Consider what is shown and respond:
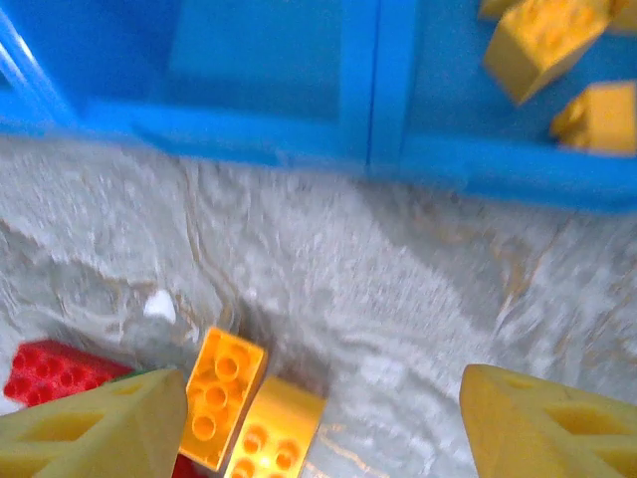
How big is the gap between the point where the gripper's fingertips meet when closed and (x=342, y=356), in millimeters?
120

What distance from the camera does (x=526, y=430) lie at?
0.066m

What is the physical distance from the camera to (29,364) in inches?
8.58

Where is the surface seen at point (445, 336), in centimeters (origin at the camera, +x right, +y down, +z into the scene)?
(6.5, 5.0, 20.2)

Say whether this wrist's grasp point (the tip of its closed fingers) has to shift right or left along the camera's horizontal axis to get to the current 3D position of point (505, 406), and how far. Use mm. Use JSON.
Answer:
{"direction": "right", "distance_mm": 34}

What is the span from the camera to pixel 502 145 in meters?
0.153

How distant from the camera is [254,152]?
0.189 meters

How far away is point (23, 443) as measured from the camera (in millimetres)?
61

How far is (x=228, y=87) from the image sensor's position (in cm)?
23.5

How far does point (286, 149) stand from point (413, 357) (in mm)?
124

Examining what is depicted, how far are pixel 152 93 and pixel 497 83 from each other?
0.196m

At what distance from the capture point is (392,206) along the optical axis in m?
0.214

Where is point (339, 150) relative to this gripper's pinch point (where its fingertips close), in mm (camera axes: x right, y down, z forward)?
(7, -73, 72)

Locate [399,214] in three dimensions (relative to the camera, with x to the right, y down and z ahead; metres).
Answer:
(0.044, -0.014, 0.213)

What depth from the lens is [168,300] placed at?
23.0cm

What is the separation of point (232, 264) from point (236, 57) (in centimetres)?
12.6

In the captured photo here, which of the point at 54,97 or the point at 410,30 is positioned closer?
the point at 410,30

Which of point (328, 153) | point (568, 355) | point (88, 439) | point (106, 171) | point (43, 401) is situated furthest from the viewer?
point (106, 171)

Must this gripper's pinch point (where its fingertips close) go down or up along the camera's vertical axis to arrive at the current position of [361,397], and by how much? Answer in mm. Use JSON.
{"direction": "down", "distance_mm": 49}

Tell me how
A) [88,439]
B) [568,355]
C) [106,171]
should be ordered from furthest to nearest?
[106,171]
[568,355]
[88,439]

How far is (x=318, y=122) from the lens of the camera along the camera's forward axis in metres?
0.166

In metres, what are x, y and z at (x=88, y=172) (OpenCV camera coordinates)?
(-0.149, -0.043, 0.248)

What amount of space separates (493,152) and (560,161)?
2.5 cm

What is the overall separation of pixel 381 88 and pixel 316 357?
142mm

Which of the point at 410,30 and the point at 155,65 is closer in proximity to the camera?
the point at 410,30

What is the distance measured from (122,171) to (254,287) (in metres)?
0.114

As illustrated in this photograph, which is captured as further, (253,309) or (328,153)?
(253,309)
